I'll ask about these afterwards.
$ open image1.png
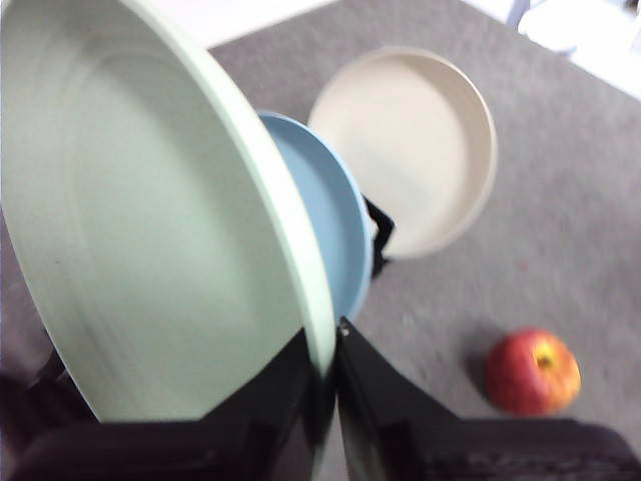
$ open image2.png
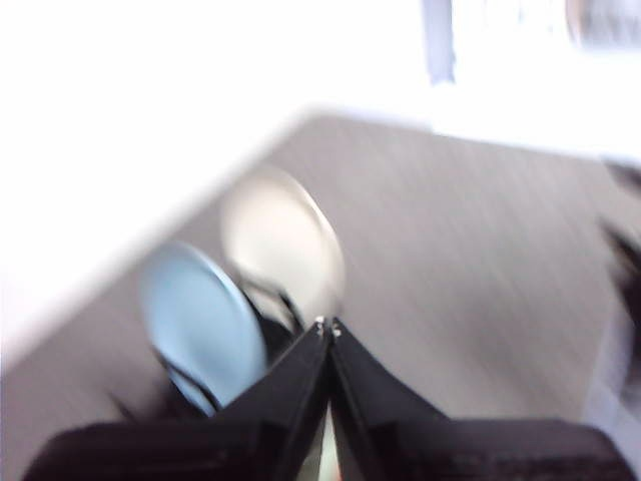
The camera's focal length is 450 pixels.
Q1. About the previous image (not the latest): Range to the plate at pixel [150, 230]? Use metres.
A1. about 0.169 m

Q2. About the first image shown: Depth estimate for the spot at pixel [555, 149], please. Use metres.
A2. about 0.620 m

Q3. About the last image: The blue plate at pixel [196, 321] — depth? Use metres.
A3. about 0.587 m

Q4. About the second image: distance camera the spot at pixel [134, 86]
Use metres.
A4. about 0.802 m

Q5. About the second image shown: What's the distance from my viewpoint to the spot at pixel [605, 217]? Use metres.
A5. about 0.708 m

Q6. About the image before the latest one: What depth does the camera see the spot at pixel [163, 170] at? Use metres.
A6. about 0.153 m

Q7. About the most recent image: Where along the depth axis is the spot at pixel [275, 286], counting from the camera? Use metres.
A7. about 0.663 m

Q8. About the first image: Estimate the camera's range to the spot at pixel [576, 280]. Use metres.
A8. about 0.500 m

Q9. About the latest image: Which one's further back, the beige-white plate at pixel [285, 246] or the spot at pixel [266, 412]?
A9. the beige-white plate at pixel [285, 246]

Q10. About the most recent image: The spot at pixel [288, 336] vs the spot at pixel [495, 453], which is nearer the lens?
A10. the spot at pixel [495, 453]

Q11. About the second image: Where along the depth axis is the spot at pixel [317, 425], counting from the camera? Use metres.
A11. about 0.110 m

